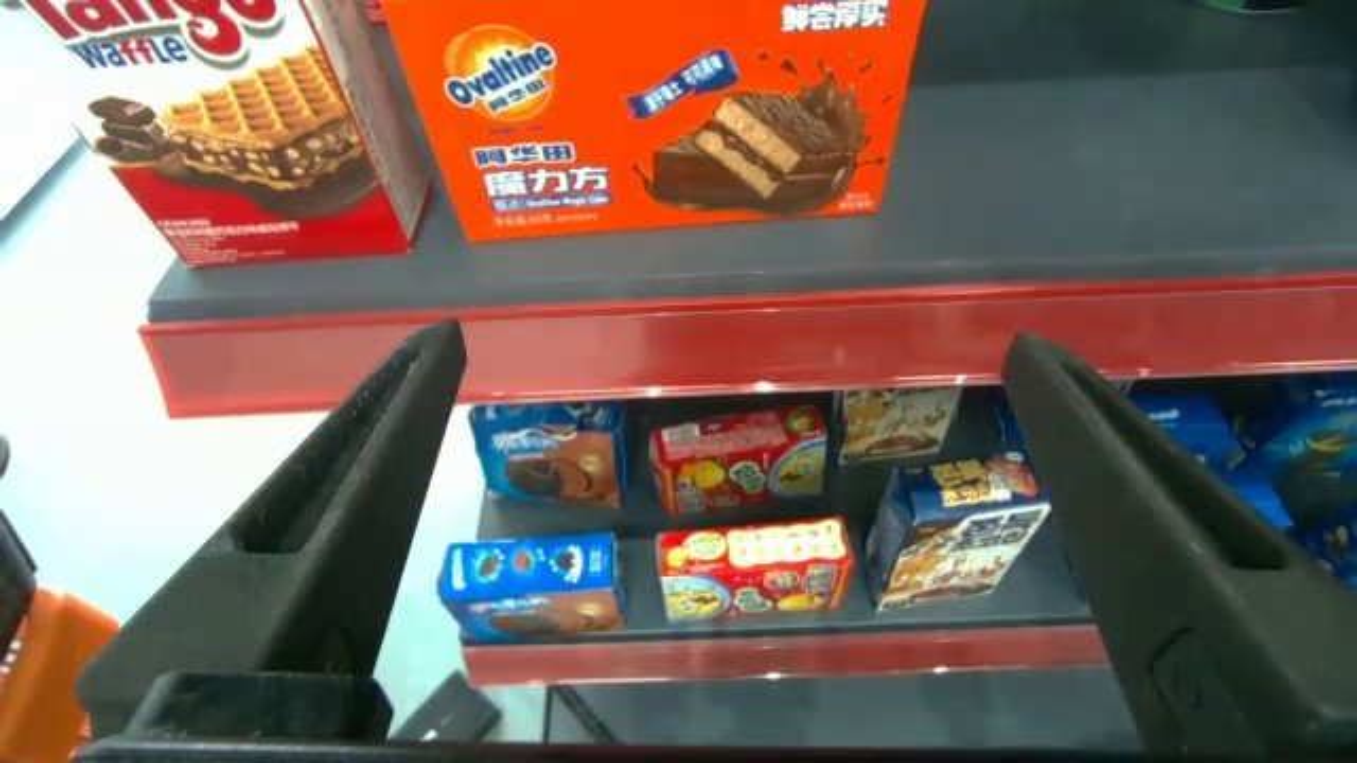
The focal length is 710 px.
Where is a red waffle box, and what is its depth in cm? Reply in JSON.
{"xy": [743, 458], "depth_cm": 57.9}
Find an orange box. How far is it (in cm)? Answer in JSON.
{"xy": [624, 115], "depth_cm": 23.7}
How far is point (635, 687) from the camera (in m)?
0.903
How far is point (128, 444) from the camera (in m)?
1.314
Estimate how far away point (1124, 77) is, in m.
0.351
